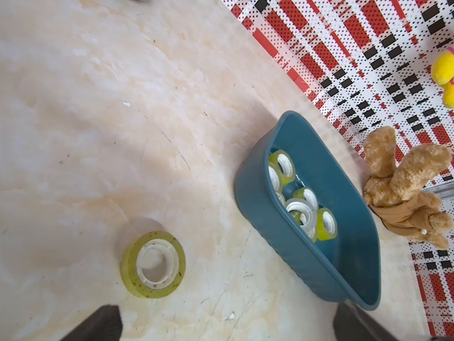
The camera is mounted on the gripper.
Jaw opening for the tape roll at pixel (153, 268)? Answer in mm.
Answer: Roughly 50 mm
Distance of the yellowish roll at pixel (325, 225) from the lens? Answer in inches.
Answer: Roughly 15.6 in
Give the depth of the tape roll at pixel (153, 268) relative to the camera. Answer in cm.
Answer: Roughly 19.5 cm
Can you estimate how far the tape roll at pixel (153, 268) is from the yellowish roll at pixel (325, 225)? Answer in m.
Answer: Roughly 0.306 m
